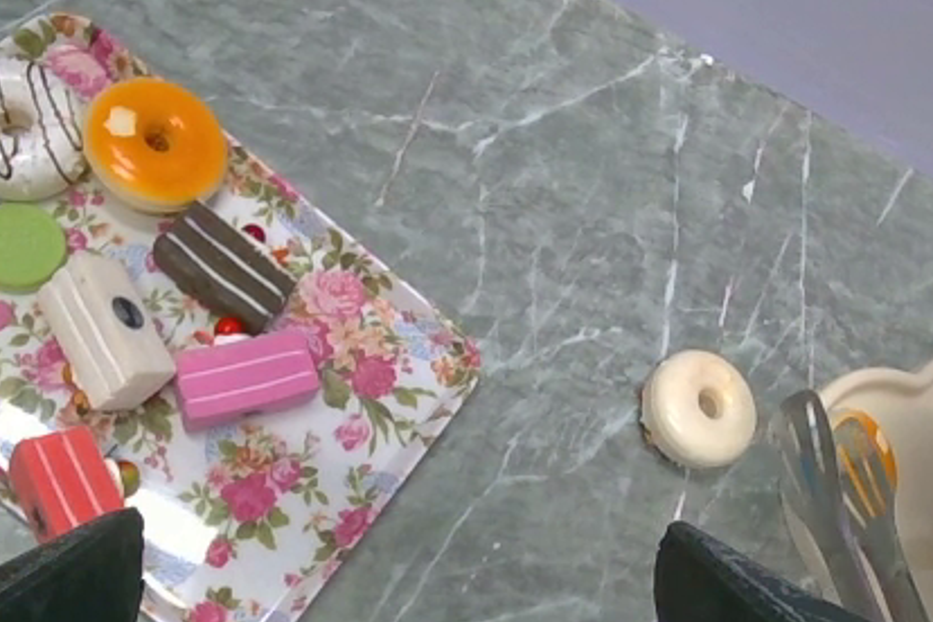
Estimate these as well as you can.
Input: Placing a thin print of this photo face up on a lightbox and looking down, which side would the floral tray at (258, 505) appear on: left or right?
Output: Left
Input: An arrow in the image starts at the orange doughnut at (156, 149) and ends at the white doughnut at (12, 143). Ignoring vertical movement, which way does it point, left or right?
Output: Left
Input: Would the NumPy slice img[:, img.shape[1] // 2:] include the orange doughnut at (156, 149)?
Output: No
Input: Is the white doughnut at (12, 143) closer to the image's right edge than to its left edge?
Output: No
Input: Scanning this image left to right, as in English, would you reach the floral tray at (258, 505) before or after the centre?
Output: Before
